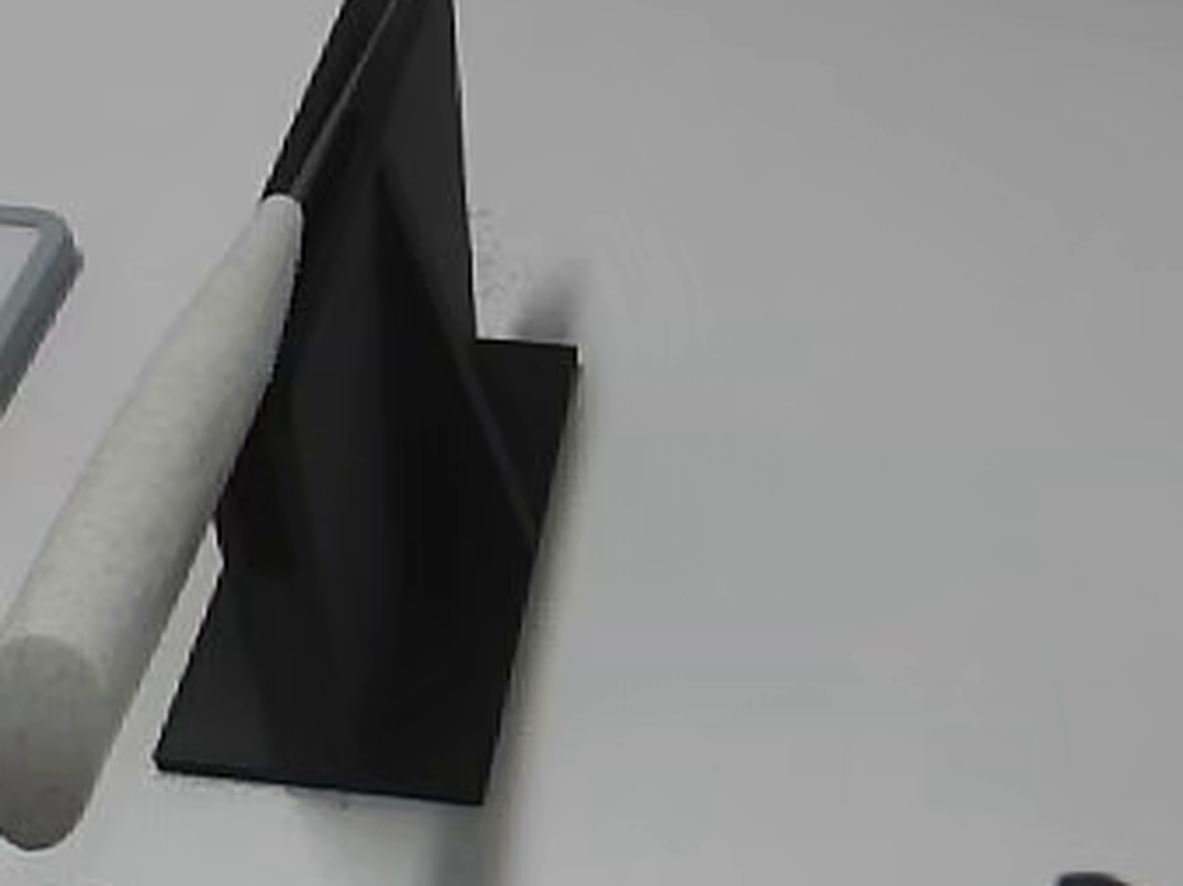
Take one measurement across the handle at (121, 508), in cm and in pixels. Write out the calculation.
True size ≈ 2.0 cm
Edge pixels: (74, 488), (199, 542)
Apparent size = √((199 − 74)² + (542 − 488)²) = 136 px
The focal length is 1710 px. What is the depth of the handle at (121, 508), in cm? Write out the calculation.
Depth = focal length × true size / apparent size = 1710 × 2.0 / 136 = 25.1 cm
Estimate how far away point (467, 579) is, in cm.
43.1
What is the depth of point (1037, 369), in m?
0.487
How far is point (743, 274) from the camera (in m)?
0.515
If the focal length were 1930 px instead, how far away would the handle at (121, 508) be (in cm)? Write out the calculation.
Depth = focal length × true size / apparent size = 1930 × 2.0 / 136 = 28.4 cm
